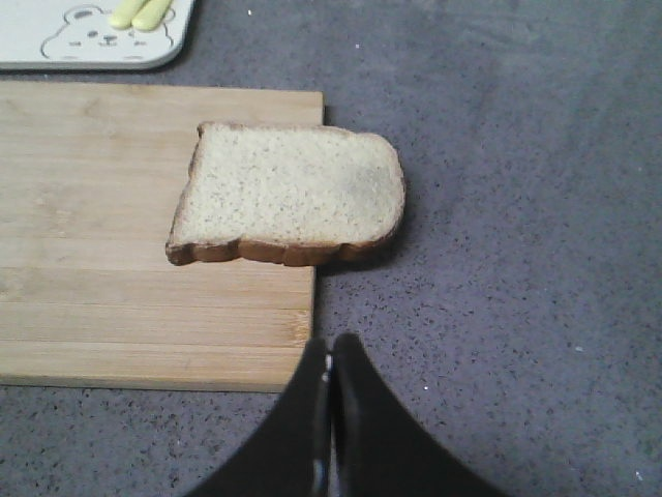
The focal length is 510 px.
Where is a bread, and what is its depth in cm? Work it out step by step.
Position in the image: (291, 196)
Edge pixels: (183, 193), (404, 195)
Size in the image = √((404 - 183)² + (195 - 193)²) = 221 px
Real size ≈ 13.6 cm
Distance from the camera = focal length × real size / size in the image = 510 × 13.6 / 221 = 31.4 cm
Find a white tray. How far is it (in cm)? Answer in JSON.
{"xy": [52, 33], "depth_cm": 46.3}
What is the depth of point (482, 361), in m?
0.28
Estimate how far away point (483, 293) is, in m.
0.31
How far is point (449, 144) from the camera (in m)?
0.39
